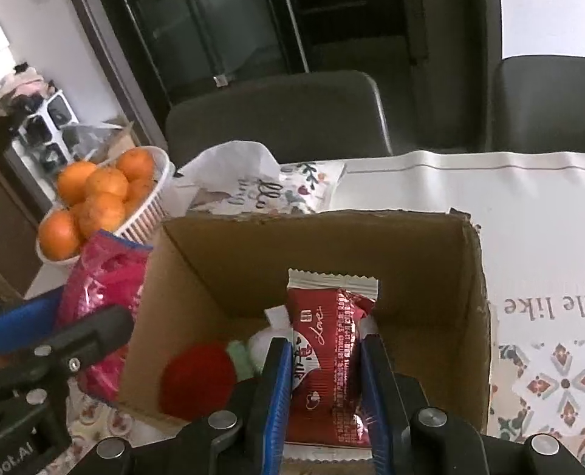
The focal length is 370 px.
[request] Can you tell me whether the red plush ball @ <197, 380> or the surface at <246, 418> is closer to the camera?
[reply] surface at <246, 418>
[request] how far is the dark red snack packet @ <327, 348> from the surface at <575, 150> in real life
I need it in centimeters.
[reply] 57.6
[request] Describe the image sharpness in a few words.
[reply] Somewhat soft, with smeared fine detail
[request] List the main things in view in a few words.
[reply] Cardboard box, red packets, oranges in a white basket, dark chairs, floral tablecloth, black grippers
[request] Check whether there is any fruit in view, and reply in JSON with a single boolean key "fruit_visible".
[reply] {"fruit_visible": true}
